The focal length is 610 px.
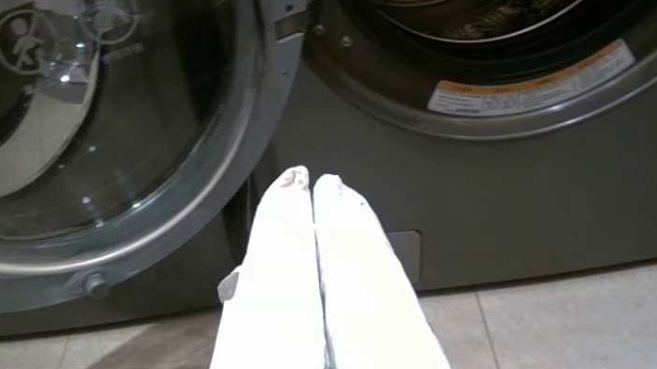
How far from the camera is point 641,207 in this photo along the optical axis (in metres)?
0.909

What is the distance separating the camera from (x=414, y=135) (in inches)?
30.95

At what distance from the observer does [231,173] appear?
2.129 ft

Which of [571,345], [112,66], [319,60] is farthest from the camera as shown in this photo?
[571,345]

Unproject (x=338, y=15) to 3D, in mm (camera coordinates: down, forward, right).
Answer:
(-190, 719, 7)

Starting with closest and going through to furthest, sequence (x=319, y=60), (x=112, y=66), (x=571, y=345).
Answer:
(x=112, y=66), (x=319, y=60), (x=571, y=345)

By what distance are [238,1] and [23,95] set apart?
21.1 centimetres

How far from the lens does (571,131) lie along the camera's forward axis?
2.651 feet

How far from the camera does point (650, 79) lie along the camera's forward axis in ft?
2.565

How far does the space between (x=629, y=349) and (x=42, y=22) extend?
837 mm

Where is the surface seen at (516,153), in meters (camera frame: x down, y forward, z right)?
(-0.037, 0.818, 0.234)

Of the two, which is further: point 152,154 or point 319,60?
point 319,60

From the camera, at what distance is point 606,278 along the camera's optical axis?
98.0cm

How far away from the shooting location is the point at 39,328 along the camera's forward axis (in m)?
0.966

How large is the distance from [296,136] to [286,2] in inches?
8.18

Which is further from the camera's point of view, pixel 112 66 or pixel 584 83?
pixel 584 83

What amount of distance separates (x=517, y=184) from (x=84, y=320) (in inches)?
27.56

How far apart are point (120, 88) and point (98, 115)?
34 mm

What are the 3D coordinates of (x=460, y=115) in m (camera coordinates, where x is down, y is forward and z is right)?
(-0.085, 0.802, 0.161)

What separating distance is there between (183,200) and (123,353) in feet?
1.438

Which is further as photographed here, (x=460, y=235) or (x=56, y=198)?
(x=460, y=235)

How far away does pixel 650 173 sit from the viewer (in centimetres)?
87.2

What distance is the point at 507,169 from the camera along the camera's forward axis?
32.88 inches
